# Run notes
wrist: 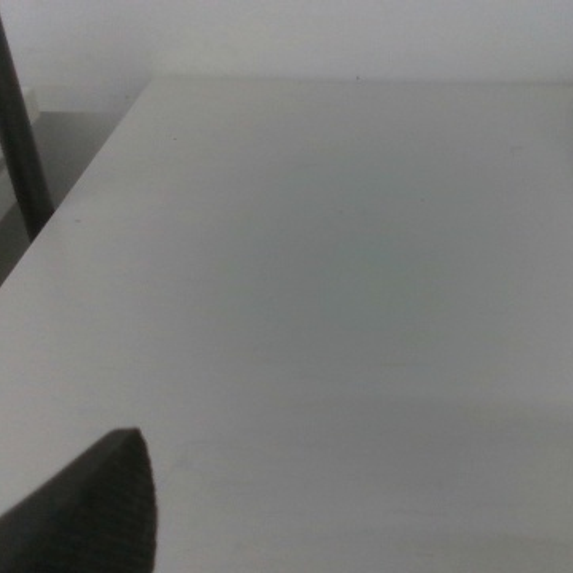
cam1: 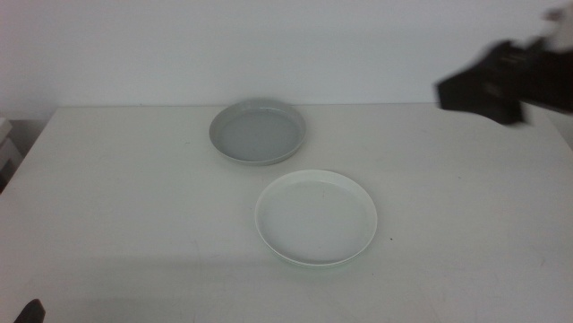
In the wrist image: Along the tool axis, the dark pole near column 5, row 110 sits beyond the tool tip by 30 cm.
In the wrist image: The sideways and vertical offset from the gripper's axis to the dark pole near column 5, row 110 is 19 cm to the left and 1 cm up.
